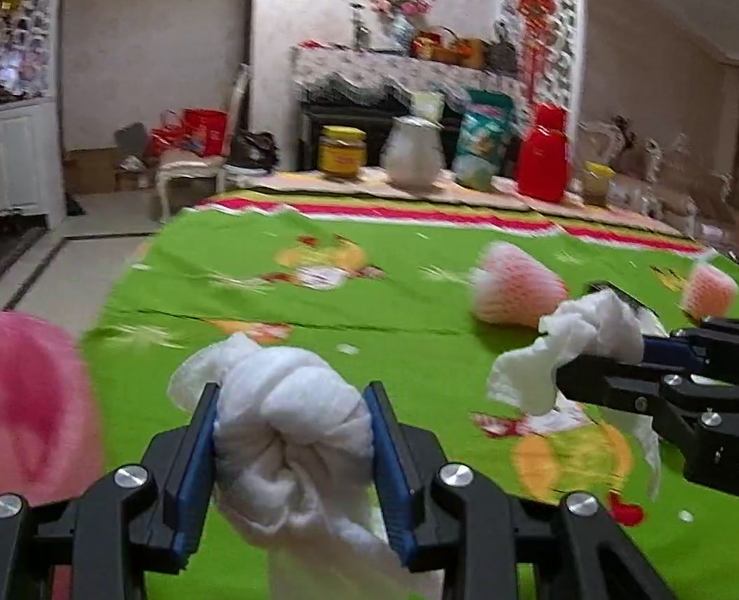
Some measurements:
**Question:** How far does point x=556, y=267 lie from the point of view of this shot?
[A] 0.4 feet [B] 1.9 feet [C] 0.7 feet [D] 1.1 feet
**Answer:** B

**Question:** Quick check: how far is point x=72, y=374 from point x=300, y=134?
[A] 8.0 feet [B] 17.3 feet
**Answer:** A

**Question:** Tell me if point x=72, y=374 is nearer to the camera than 0.36 feet.
[A] Yes [B] No
**Answer:** B

